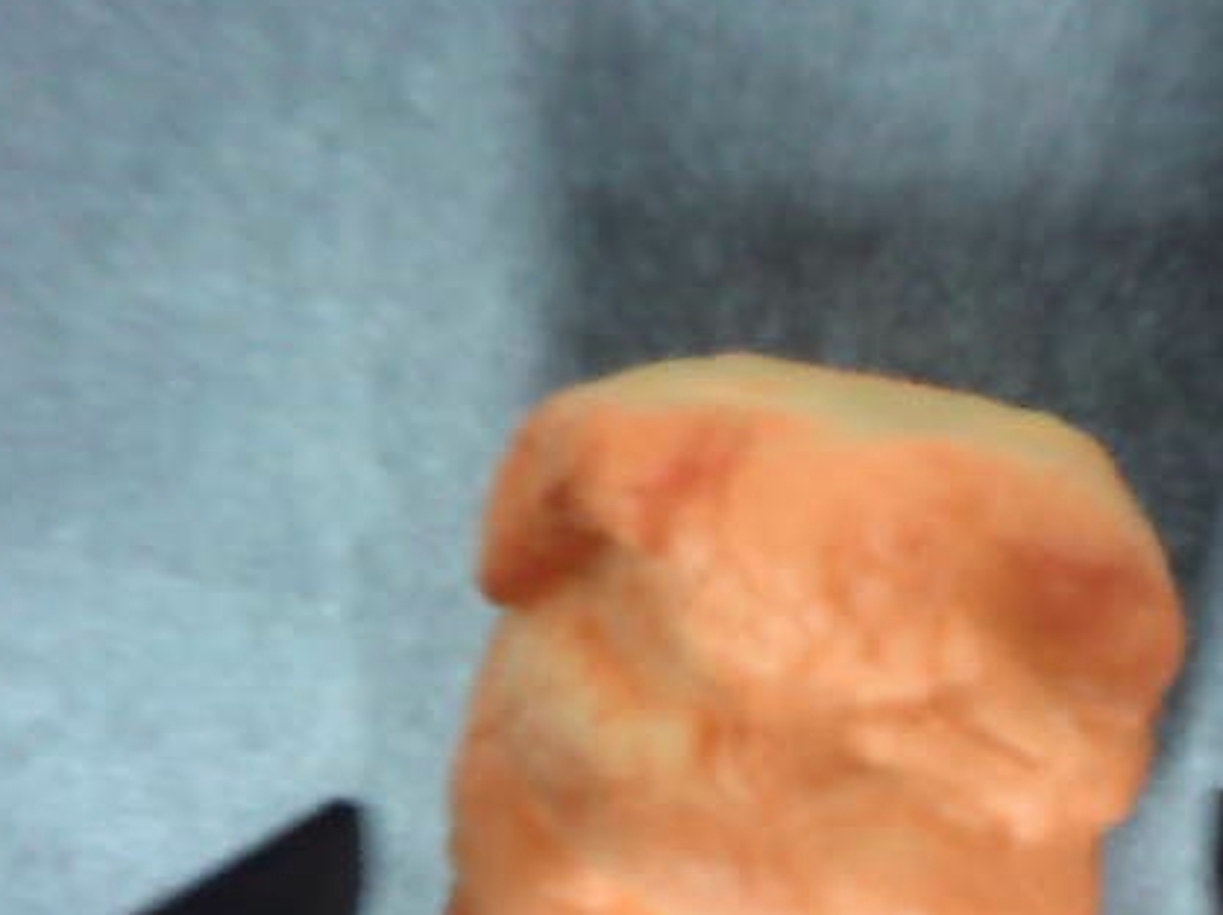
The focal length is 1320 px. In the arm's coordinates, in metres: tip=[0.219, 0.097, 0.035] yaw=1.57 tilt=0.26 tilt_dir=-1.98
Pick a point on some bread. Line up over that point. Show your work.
Bread: pixel (808, 846)
Where the gripper would land: (796, 835)
Offset right in the picture ≈ 0.008 m
Offset up in the picture ≈ 0.017 m
Picture right, in the arm's axes = (cos(yaw), sin(yaw)) = (cos(1.57), sin(1.57)) = (0.001, 1.000)
Picture up, in the arm's axes = (-sin(yaw), cos(yaw)) = (-1.000, 0.001)
Move = offset right * picture right + offset up * picture up = 0.008 * (0.001, 1.000) + 0.017 * (-1.000, 0.001) = (-0.017, 0.008) m
Target = tip + move = (0.219, 0.097) + (-0.017, 0.008) = (0.202, 0.105) m
Length of the move = sqrt((-0.017)^2 + 0.008^2) = 0.019 m
Lined up already (within 0.02 m)? 0.019 < 0.02, so yes
